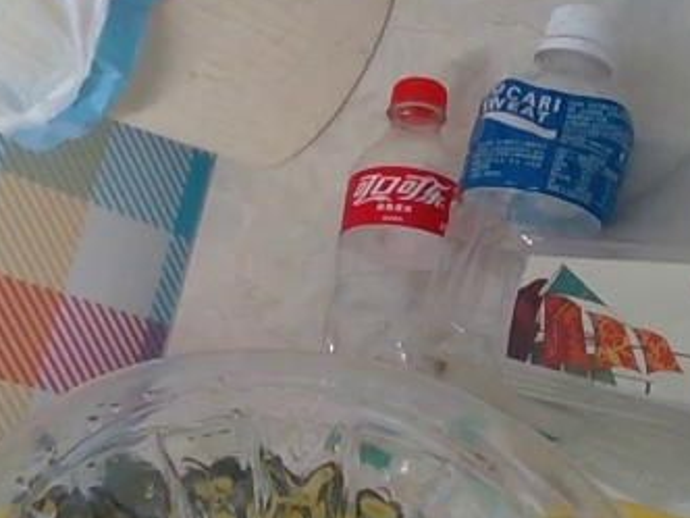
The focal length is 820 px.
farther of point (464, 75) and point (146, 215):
Point (146, 215).
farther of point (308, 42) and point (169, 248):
Point (169, 248).
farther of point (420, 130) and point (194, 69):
Point (194, 69).
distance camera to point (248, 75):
541 mm.
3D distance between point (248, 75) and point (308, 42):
46 mm.
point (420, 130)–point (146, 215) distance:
416 mm.
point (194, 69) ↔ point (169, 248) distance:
292 mm.
